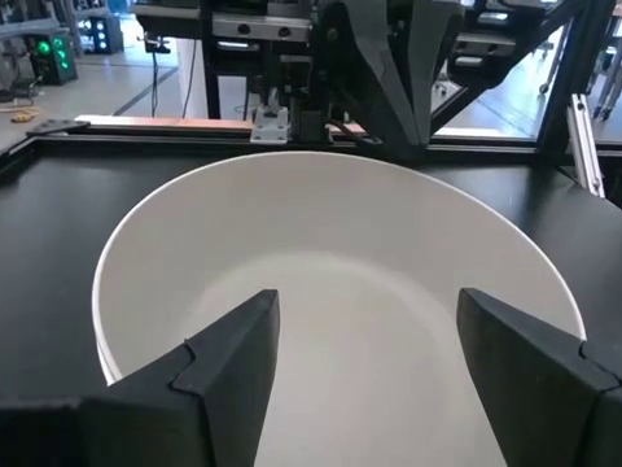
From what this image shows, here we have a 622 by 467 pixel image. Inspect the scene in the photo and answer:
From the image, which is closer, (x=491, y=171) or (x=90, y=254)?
(x=90, y=254)

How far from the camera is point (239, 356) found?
0.240 ft

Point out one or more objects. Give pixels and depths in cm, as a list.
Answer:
- top white bowl [329, 261]: 22.0 cm

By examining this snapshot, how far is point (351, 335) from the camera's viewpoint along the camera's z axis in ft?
0.670

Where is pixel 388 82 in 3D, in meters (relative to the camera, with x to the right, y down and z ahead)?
(0.036, -0.069, 0.191)

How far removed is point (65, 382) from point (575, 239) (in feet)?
1.512

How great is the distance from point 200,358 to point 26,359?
0.871ft

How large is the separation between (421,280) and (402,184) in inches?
1.93

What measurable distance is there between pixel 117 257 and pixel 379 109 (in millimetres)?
127

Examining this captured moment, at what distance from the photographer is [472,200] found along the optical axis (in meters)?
0.186

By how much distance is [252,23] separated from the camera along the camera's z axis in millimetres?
213

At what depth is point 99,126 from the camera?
632 mm

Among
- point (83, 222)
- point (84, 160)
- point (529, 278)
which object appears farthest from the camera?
point (84, 160)

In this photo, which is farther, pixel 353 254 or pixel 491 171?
pixel 491 171

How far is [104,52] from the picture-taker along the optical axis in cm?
550.1

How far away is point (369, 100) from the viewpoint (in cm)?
19.6

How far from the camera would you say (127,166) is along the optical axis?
0.540 metres

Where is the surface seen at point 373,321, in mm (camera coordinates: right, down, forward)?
(31, 44, 207)
